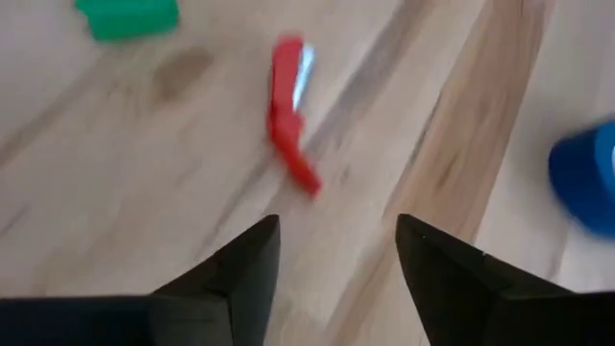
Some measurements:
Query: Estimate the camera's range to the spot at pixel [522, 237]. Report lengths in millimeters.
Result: 148 millimeters
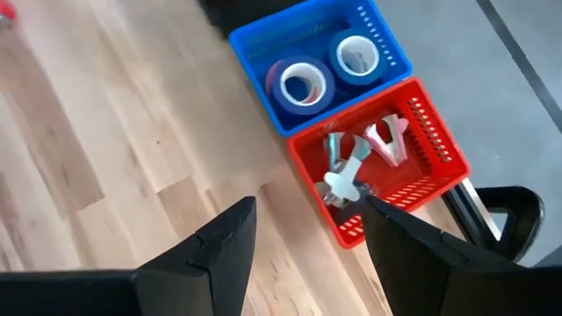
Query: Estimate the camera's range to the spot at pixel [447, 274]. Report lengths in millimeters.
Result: 59 millimeters
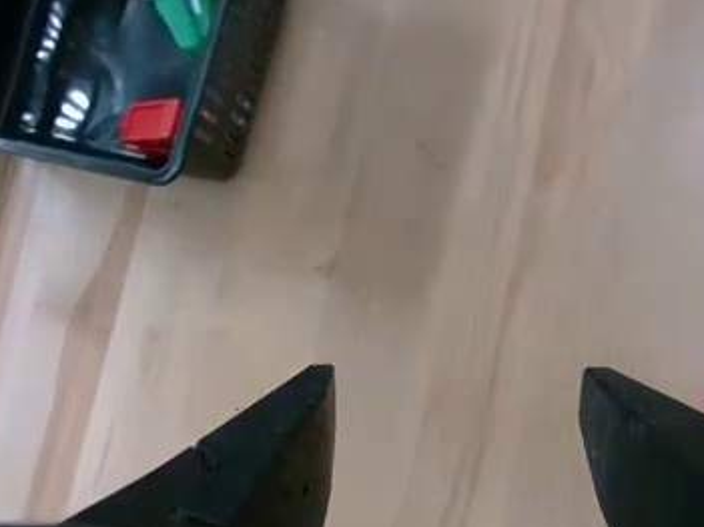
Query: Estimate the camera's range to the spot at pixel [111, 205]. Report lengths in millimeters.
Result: 282 millimeters
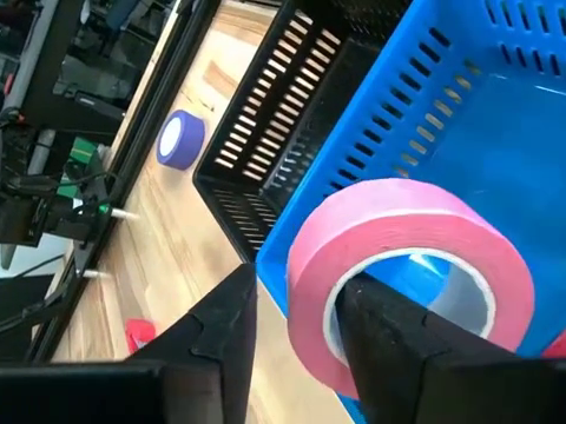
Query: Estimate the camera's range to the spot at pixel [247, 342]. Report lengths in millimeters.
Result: 81 millimeters
